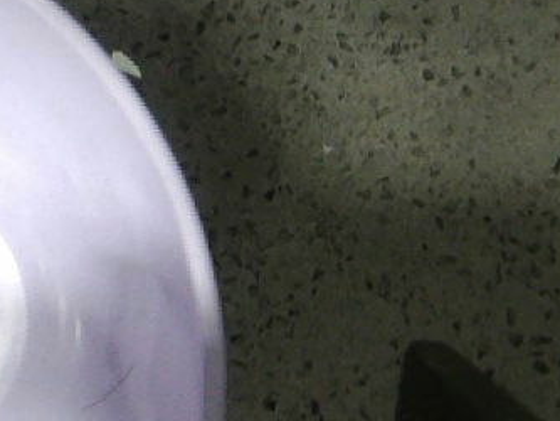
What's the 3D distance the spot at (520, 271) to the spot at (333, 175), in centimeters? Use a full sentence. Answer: Taking depth into account, the spot at (520, 271) and the spot at (333, 175) are 4.2 centimeters apart.
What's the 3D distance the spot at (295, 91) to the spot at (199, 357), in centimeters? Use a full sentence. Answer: Taking depth into account, the spot at (295, 91) and the spot at (199, 357) are 7.3 centimeters apart.
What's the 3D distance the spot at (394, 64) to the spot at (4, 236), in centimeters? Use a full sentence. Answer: Taking depth into account, the spot at (394, 64) and the spot at (4, 236) are 8.5 centimeters apart.
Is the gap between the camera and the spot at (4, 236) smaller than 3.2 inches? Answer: No.
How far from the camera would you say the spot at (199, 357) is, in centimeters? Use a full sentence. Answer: From the viewpoint of this photo, the spot at (199, 357) is 11.6 centimeters away.
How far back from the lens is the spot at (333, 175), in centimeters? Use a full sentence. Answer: In camera coordinates, the spot at (333, 175) has a depth of 17.2 centimeters.
